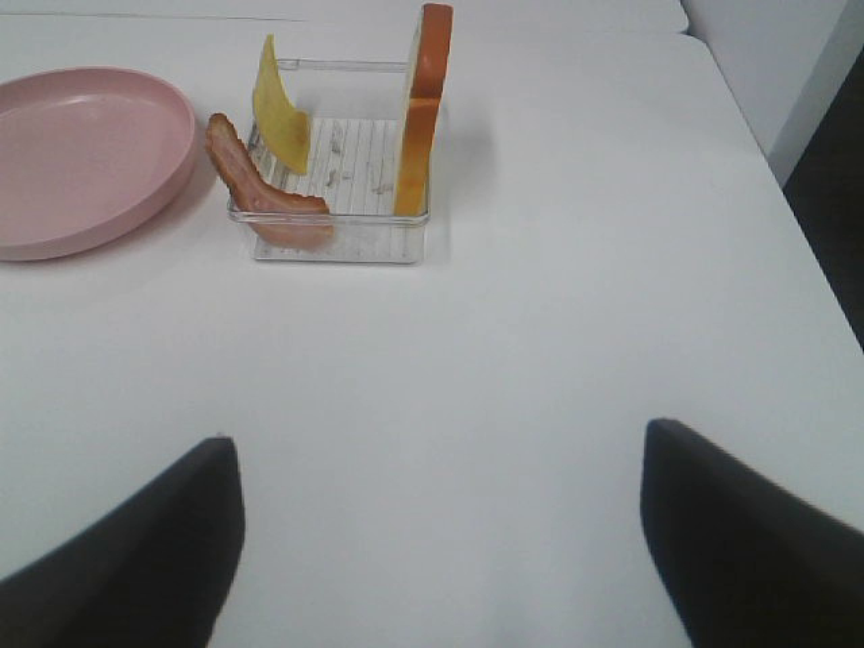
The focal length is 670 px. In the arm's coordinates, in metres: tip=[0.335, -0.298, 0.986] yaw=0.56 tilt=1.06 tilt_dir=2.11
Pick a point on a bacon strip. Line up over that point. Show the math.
Bacon strip: at (253, 195)
Where the gripper would land: below the image
Gap right in the image ≈ -0.106 m
Gap up in the image ≈ 0.291 m
Image right, in the arm's axes = (cos(yaw), sin(yaw)) = (cos(0.56), sin(0.56)) = (0.847, 0.531)
Image up, in the arm's axes = (-sin(yaw), cos(yaw)) = (-0.531, 0.847)
Move = gap right × image right + gap up × image up = -0.106 × (0.847, 0.531) + 0.291 × (-0.531, 0.847) = (-0.244, 0.190) m
New position = tip + move = (0.335, -0.298) + (-0.244, 0.190) = (0.091, -0.108) m
Distance to move = √((-0.244)² + 0.190²) = 0.309 m
Lined up already (within 0.02 m)? 0.309 ≥ 0.02, so no
